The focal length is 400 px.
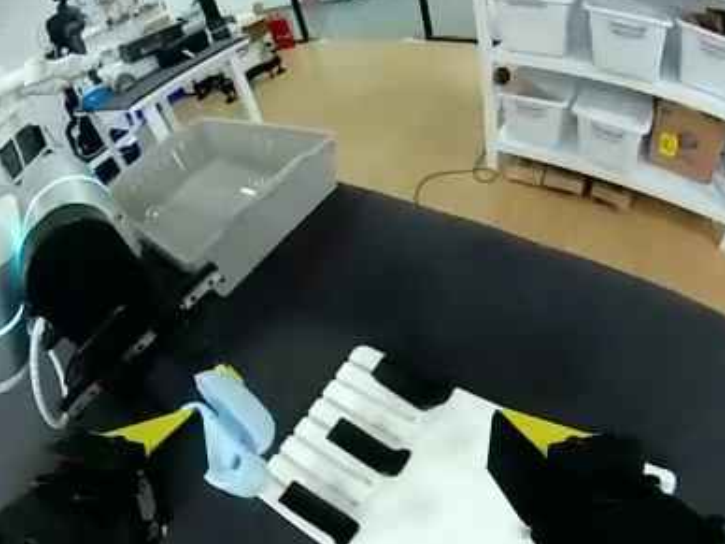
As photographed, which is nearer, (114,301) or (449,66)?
(114,301)

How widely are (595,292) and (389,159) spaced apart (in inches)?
66.51

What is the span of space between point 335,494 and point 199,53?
197.8 centimetres

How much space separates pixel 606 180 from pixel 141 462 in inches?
70.15

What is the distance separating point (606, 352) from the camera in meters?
0.287

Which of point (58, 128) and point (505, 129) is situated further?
point (58, 128)

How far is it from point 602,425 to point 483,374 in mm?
110

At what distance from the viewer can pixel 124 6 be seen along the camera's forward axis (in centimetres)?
277.3

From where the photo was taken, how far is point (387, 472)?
0.240 metres

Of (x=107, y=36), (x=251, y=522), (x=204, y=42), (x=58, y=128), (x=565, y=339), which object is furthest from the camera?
(x=107, y=36)

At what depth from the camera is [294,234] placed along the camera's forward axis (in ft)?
1.552

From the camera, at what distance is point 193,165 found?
0.646 meters

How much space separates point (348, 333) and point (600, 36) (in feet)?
4.119

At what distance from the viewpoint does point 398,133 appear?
2.062 meters

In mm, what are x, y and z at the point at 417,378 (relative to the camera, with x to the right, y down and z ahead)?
(41, 78, 283)

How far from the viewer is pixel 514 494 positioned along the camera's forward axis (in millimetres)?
82

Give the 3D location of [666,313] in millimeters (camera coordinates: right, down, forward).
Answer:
(286, 38, 291)

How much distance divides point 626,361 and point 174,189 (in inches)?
27.26

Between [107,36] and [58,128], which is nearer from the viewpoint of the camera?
[58,128]

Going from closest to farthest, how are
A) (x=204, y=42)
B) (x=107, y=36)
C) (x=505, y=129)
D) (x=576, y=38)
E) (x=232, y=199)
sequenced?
(x=232, y=199)
(x=576, y=38)
(x=505, y=129)
(x=204, y=42)
(x=107, y=36)

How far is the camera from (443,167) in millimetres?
1786

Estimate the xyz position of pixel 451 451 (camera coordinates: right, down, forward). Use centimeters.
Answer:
(6.5, 13.1, 26.4)

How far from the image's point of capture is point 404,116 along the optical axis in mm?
2181
